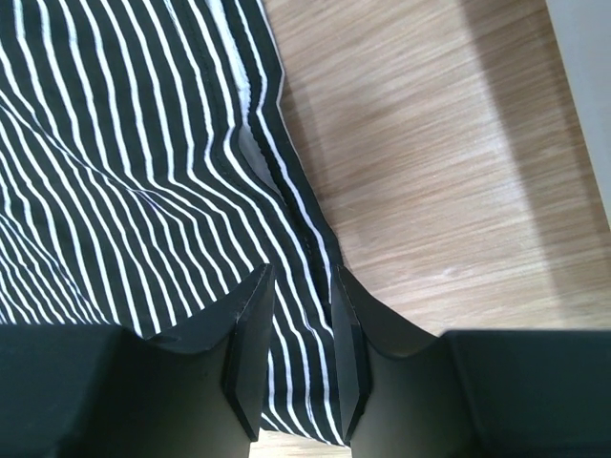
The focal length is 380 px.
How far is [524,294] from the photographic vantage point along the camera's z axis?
15.2cm

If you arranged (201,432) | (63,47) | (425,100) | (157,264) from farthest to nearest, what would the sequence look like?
(157,264) > (63,47) > (425,100) > (201,432)

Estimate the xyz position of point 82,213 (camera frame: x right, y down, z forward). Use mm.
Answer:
(-123, -8, 203)

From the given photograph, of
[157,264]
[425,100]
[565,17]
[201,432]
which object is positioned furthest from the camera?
[157,264]

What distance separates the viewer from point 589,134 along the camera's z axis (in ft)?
0.303

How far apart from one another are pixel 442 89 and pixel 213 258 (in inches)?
5.07

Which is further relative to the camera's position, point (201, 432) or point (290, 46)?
point (290, 46)

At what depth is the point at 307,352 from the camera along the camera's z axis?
0.194m

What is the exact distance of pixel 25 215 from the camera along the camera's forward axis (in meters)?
0.213

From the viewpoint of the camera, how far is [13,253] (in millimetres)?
229

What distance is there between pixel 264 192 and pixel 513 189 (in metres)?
0.097

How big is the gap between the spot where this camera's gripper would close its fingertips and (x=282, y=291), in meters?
0.039

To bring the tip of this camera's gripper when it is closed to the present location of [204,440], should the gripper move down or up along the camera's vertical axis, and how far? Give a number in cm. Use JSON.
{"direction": "down", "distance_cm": 1.9}

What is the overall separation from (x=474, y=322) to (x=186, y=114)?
15.4cm

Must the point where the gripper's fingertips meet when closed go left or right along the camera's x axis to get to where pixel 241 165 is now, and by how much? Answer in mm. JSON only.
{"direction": "left", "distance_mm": 24}

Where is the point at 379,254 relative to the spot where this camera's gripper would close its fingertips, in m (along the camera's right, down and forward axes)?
(0.035, -0.007, 0.014)

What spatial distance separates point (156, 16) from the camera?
0.492ft

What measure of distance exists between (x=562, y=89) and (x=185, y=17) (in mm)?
140

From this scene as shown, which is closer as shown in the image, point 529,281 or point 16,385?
point 16,385

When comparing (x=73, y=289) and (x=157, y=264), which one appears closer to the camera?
(x=157, y=264)

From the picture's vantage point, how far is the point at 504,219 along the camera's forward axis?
14.4 cm

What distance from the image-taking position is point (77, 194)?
7.79 inches

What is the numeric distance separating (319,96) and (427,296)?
3.80 inches

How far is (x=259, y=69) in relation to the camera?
0.477ft

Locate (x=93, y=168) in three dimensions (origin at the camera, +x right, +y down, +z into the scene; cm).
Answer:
(-10.6, -3.0, 18.4)

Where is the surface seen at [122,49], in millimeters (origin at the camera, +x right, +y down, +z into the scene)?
(-79, -77, 159)

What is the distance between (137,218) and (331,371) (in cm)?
12.8
